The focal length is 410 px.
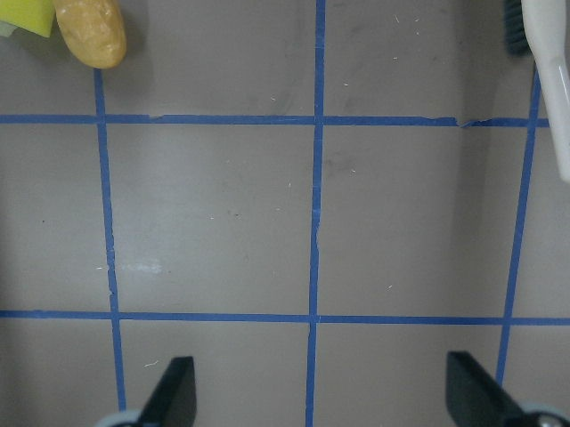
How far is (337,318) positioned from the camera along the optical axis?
19.95 inches

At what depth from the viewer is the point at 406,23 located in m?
0.437

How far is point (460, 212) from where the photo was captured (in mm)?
477

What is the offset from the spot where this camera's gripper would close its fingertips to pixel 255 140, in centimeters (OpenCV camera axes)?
(-4.7, -14.1, 30.4)

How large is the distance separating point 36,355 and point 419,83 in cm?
56.9

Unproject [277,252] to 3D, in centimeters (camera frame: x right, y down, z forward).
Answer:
(-1.0, 4.4, 49.0)

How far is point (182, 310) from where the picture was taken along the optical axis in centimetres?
50.7

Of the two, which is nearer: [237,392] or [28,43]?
[28,43]

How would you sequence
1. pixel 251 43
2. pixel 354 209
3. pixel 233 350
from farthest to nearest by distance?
1. pixel 233 350
2. pixel 354 209
3. pixel 251 43

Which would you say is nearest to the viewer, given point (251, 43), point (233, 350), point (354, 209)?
point (251, 43)

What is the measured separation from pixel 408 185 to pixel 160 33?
0.320m

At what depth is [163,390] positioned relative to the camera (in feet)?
0.397

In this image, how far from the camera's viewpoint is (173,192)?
47.8 cm

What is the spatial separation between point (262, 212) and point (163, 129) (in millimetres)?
145

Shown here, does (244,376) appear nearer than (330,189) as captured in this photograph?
No

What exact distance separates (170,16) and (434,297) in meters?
0.438

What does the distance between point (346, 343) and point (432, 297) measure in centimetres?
11.9

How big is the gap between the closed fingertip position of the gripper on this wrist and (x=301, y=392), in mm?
406

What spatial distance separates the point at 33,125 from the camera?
46.5 centimetres

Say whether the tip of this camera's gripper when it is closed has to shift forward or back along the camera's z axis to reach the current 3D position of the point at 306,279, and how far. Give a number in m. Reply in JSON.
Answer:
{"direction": "forward", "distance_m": 0.337}

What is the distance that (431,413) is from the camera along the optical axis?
20.97 inches

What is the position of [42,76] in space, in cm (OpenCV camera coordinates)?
(-27.0, -15.4, 45.5)

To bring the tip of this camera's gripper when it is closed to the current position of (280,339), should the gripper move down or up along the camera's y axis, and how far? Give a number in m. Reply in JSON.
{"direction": "down", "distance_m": 0.097}

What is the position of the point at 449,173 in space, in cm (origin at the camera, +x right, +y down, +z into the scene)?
(18.5, -4.8, 46.8)

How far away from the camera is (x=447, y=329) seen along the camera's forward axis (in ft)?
1.666

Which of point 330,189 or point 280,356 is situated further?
point 280,356

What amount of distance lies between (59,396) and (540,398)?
621 millimetres
